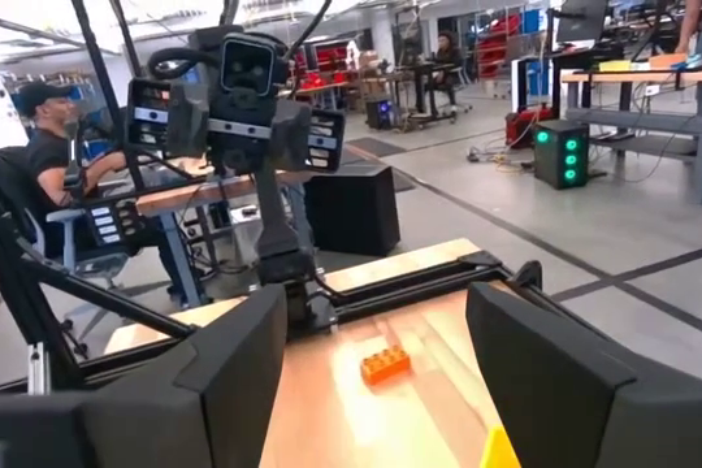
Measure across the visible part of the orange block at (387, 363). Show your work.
Real size ≈ 6.9 cm
Edges: (361, 375), (408, 355)
Size in pixels = √((408 - 361)² + (375 - 355)²) = 51 px
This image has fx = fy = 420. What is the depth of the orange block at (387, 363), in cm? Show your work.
Depth = focal length × real size / size in pixels = 420 × 6.9 / 51 = 56.8 cm
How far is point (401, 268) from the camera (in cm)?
82.8
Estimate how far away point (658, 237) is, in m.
2.380
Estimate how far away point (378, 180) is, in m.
2.554
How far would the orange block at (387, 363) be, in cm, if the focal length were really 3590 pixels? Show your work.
Depth = focal length × real size / size in pixels = 3590 × 6.9 / 51 = 485.7 cm
